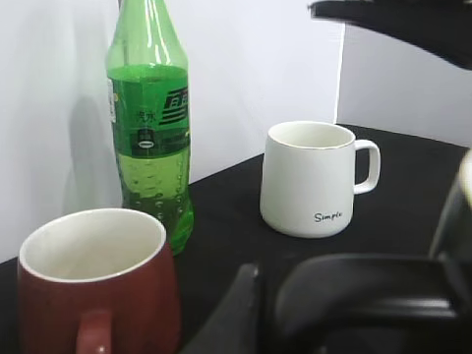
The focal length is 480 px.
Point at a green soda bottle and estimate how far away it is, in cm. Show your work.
Position in the image: (150, 99)
Opposite edges: (111, 104), (189, 101)
Size in pixels = √((189 − 111)² + (104 − 101)²) = 78 px
Actual size ≈ 5.8 cm
Depth = focal length × actual size ÷ size in pixels = 480 × 5.8 ÷ 78 = 35.7 cm
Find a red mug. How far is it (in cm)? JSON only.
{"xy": [98, 305], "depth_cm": 24.7}
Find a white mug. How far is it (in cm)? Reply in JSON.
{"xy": [310, 177], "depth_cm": 44.2}
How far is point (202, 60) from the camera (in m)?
0.543
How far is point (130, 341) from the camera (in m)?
0.259
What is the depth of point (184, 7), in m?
0.505
